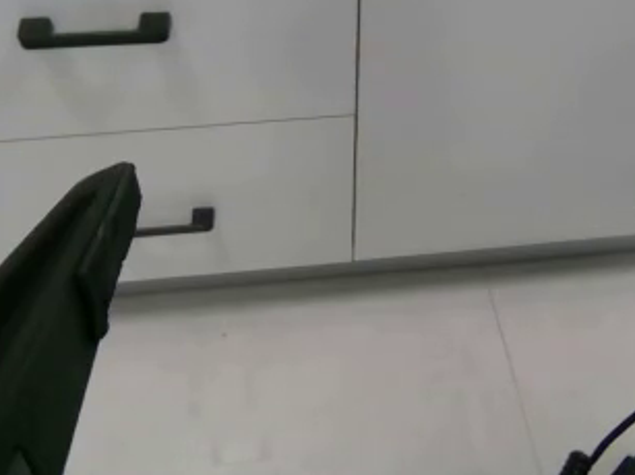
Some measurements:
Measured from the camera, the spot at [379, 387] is 0.76 m away.
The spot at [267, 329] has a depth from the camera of 0.80 m.
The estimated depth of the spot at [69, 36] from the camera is 0.47 m.
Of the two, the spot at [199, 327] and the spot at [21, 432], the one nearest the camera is the spot at [21, 432].
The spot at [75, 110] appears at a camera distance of 0.55 m.
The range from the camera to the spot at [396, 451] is 0.71 m.
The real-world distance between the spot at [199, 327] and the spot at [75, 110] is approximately 0.34 m.
